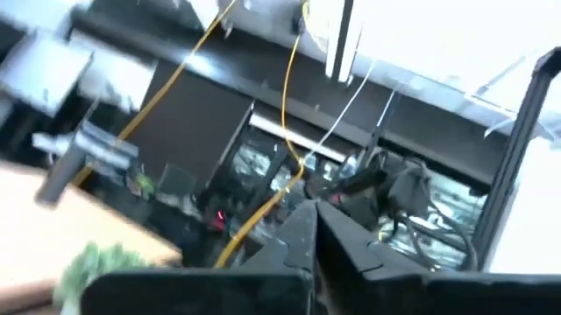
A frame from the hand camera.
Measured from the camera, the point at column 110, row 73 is 3.70 m away.
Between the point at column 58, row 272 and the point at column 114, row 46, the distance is 4.12 m.
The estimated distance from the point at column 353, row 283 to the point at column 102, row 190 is 2.47 m.
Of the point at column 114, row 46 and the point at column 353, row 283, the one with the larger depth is the point at column 114, row 46.
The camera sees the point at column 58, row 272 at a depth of 0.60 m.
